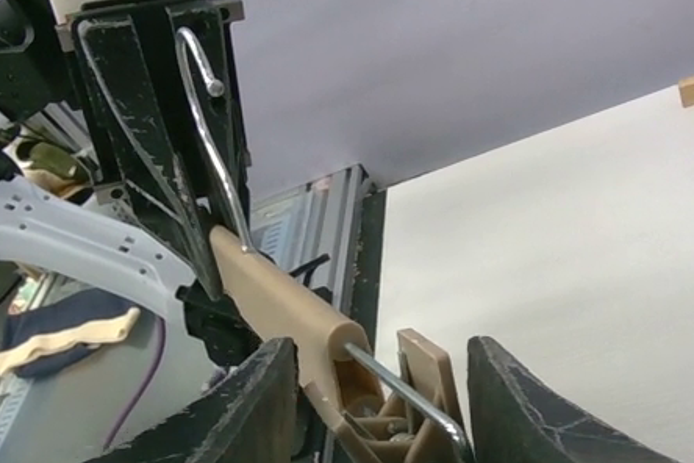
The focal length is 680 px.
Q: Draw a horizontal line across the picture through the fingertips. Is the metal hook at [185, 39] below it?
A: No.
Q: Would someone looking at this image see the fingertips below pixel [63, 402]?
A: No.
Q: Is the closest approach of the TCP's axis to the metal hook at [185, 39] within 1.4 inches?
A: No.
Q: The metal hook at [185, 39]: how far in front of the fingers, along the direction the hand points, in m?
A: About 0.174 meters.
